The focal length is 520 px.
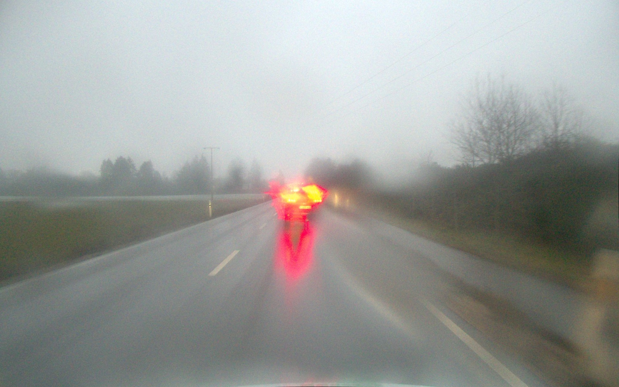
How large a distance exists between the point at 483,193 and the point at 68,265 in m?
16.5

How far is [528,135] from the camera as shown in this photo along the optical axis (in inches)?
1233

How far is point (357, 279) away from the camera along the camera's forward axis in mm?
9163

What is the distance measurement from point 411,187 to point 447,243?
2508 cm

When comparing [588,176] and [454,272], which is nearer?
[454,272]

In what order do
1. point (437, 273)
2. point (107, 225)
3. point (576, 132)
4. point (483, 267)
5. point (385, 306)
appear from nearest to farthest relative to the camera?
point (385, 306), point (437, 273), point (483, 267), point (576, 132), point (107, 225)

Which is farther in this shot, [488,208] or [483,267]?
[488,208]

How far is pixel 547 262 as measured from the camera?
1262 centimetres

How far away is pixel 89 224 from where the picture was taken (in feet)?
146

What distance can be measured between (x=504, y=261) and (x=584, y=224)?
2402 millimetres

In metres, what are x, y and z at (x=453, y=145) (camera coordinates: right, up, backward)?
(7.37, 2.27, -27.67)

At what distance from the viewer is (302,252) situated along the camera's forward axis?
70.1 ft

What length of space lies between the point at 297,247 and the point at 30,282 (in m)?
12.6

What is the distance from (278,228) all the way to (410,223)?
9.79 meters

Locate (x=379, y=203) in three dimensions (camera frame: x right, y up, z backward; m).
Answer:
(6.04, -1.11, -48.00)

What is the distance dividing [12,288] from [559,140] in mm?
30333

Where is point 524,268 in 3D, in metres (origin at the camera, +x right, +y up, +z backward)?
(5.01, -1.78, -12.43)

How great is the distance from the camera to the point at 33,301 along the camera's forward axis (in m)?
7.91

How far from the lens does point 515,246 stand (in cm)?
1649

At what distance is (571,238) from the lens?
15245mm

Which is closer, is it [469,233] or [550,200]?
[550,200]

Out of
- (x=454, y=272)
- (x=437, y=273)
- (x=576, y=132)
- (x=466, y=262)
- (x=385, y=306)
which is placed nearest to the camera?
(x=385, y=306)

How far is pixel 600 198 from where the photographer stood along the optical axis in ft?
45.9
